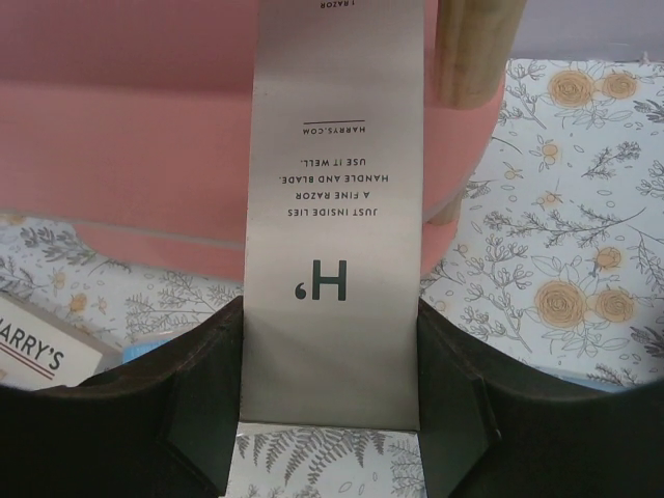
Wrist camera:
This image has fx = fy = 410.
3D distance between the spot at column 402, row 477 and the spot at column 635, row 155 ... 33.9cm
measured distance the spot at column 53, row 19 to the spot at column 130, row 90 ... 8.4cm
the spot at column 278, row 385 ↔ the spot at column 154, row 116 distance ... 16.3cm
